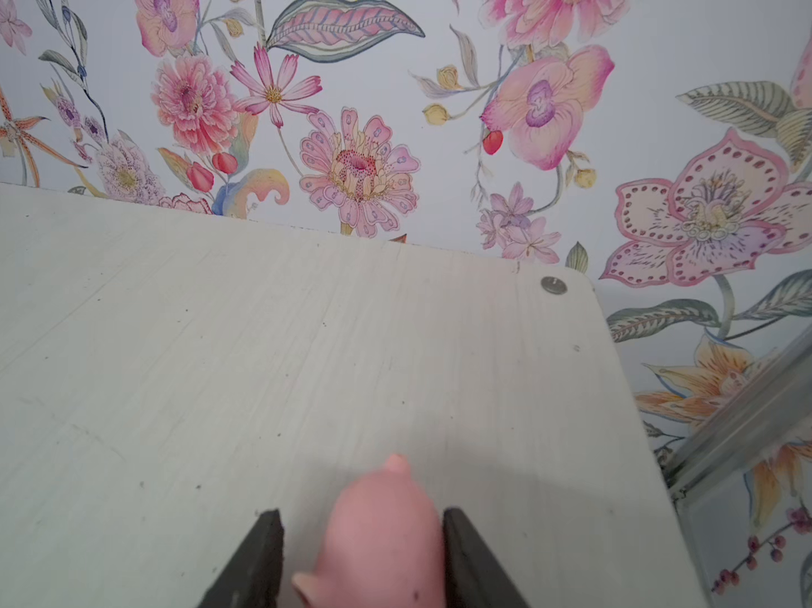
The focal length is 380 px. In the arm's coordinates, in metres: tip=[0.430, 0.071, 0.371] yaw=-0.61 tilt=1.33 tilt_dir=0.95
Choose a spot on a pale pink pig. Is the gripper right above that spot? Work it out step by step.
Pale pink pig: pixel (381, 556)
Where the gripper would land: (353, 529)
Gap right in the picture ≈ 0.005 m
Gap up in the picture ≈ -0.011 m
Picture right, in the arm's axes = (cos(yaw), sin(yaw)) = (cos(-0.61), sin(-0.61)) = (0.820, -0.573)
Picture up, in the arm's axes = (-sin(yaw), cos(yaw)) = (0.573, 0.820)
Move = gap right × picture right + gap up × picture up = 0.005 × (0.820, -0.573) + (-0.011) × (0.573, 0.820) = (-0.002, -0.012) m
Goal = tip + move = (0.430, 0.071) + (-0.002, -0.012) = (0.428, 0.059) m
Length of the move = √((-0.002)² + (-0.012)²) = 0.012 m
Lined up (within 0.02 m)? 0.012 < 0.02, so yes
